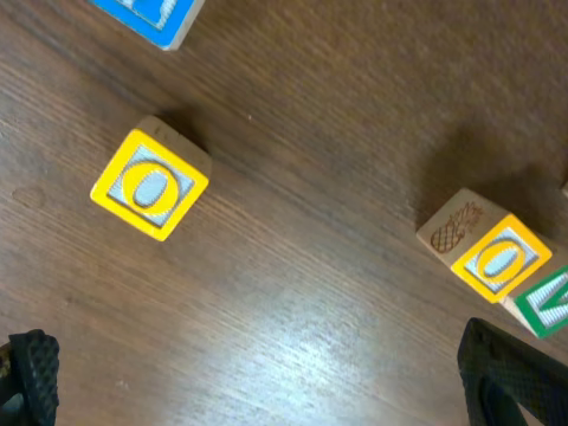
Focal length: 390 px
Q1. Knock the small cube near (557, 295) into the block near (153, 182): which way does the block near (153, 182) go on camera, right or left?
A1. left

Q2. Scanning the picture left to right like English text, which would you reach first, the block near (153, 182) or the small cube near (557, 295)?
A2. the block

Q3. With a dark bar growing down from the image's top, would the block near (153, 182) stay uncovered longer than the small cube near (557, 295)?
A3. no

